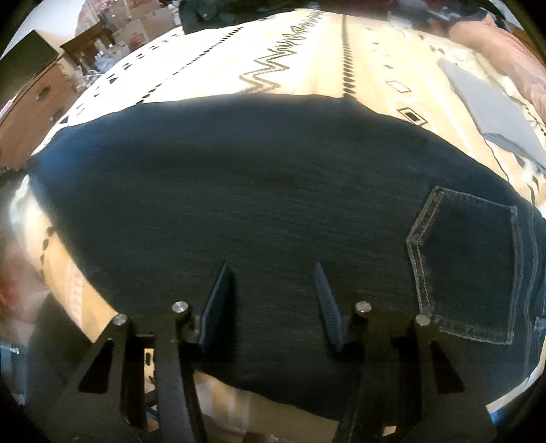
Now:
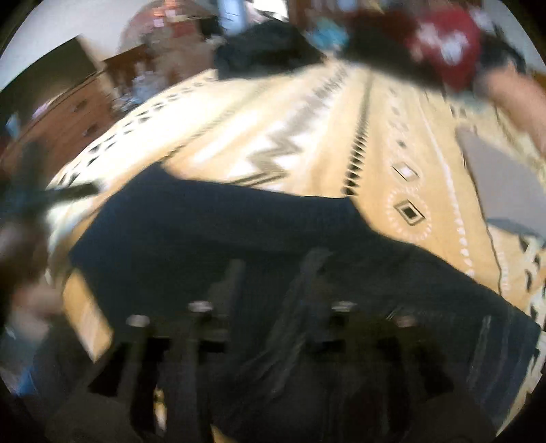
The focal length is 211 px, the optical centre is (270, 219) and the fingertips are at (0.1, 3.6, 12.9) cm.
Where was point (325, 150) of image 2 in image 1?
[314, 66]
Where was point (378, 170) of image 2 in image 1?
[371, 83]
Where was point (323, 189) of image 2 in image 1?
[321, 92]
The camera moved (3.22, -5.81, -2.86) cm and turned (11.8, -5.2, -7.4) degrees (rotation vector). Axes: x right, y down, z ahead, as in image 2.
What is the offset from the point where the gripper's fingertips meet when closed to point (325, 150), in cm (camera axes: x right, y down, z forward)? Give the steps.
Same point in image 1: (314, 66)
Lens distortion: too large to triangulate
Depth ~ 32.7 cm
Right of the camera ~ 9.2 cm
Down from the camera ~ -11.4 cm
From the fingertips = (right, down, depth) - fingertips = (9.2, -11.4, 32.7) - (0.1, 3.6, 12.9) = (9.1, -15.0, 19.8) cm
Between the fingers? no
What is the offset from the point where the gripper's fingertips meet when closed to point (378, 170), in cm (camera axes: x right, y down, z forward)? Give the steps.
Same point in image 1: (371, 83)
Lens distortion: too large to triangulate
Depth ~ 29.4 cm
Right of the camera ~ 17.0 cm
Down from the camera ~ -7.6 cm
From the fingertips = (right, down, depth) - fingertips = (17.0, -7.6, 29.4) - (0.1, 3.6, 12.9) = (16.9, -11.2, 16.5) cm
Between the fingers? no
